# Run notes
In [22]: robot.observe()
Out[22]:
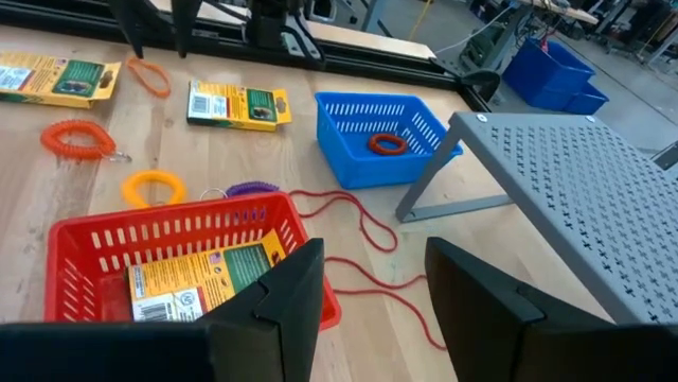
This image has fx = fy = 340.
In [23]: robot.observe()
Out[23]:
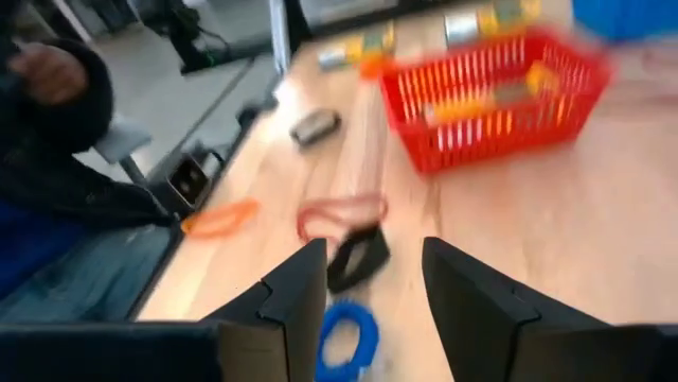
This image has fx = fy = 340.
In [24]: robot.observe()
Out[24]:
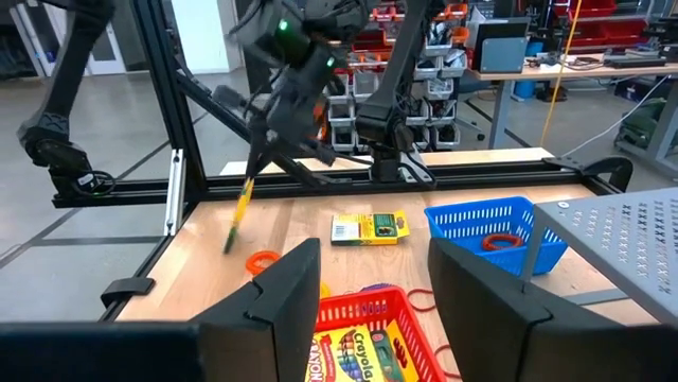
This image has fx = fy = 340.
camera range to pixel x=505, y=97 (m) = 2.409
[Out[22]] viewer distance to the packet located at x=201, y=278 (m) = 0.252
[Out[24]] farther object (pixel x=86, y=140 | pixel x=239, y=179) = pixel x=86, y=140
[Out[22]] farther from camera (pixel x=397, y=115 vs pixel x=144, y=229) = pixel x=397, y=115
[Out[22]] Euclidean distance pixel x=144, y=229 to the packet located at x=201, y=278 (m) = 0.053
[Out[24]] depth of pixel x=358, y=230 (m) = 0.526
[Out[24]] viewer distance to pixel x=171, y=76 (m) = 0.540
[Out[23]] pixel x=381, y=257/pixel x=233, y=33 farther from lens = pixel x=233, y=33
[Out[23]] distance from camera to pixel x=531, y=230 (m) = 0.219
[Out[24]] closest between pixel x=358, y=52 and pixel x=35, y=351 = pixel x=35, y=351
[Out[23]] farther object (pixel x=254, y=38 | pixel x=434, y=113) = pixel x=254, y=38
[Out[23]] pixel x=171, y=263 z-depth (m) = 0.298
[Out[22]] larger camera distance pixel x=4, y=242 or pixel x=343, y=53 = pixel x=343, y=53
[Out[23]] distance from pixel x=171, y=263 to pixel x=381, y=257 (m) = 0.189
